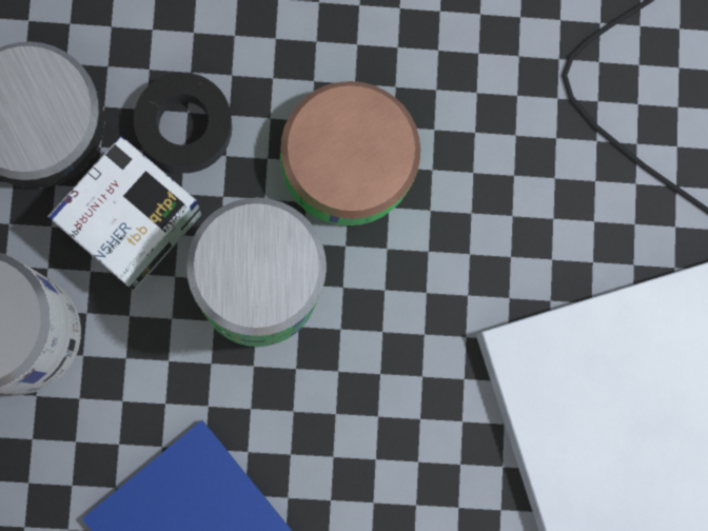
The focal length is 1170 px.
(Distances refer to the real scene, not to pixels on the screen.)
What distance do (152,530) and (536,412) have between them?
9.48 inches

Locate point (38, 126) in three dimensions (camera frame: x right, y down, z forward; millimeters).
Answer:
(-188, -83, 693)

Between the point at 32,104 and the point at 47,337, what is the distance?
16.2 cm

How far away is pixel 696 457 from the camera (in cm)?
71.1

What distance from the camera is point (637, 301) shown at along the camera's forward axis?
2.362 ft

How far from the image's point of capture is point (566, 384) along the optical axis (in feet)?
2.331

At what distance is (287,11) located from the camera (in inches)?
29.49

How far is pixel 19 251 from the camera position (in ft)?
2.354

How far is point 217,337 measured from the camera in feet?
2.362

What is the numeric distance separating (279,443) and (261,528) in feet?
0.171

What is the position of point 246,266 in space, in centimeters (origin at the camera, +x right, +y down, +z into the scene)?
(-5.7, 0.0, 61.6)

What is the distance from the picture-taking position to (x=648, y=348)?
71.7 centimetres

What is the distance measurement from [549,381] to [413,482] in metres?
0.103

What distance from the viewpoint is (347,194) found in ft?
2.300

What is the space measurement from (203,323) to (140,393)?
0.057 meters

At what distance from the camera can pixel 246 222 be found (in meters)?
0.619

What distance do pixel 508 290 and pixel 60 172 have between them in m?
0.285

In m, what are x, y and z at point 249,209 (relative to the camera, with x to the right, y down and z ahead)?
(-0.056, -0.030, 0.620)
